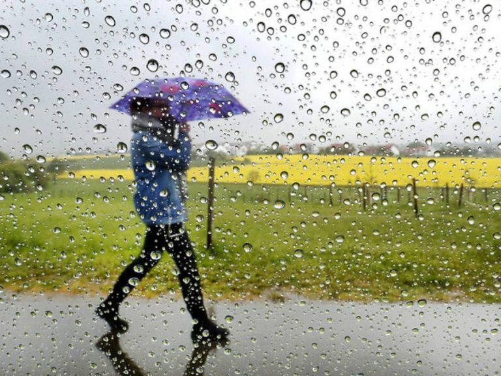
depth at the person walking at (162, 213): 2.79 meters
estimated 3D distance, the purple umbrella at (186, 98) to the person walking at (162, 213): 0.81 meters
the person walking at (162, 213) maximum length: 1.67 meters
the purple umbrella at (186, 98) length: 0.88 meters
